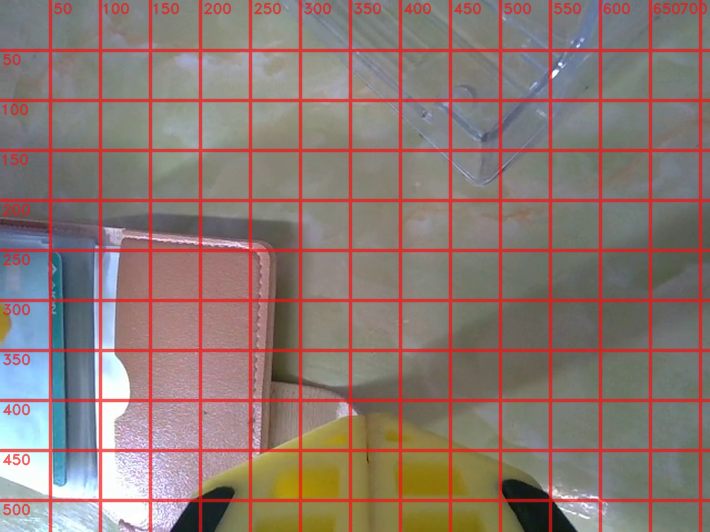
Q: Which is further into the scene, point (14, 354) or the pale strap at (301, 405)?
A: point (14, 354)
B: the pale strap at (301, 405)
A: A
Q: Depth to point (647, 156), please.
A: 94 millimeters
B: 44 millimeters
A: A
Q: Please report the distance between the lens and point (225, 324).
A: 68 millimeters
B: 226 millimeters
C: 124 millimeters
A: C
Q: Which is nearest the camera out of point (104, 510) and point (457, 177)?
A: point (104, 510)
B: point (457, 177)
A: B
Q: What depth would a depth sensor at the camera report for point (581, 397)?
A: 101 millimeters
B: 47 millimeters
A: A
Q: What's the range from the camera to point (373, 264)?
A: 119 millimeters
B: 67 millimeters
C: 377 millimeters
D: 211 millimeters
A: A
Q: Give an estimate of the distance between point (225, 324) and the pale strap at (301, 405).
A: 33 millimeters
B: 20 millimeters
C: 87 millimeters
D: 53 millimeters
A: A
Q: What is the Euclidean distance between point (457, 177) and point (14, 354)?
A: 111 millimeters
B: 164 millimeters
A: B
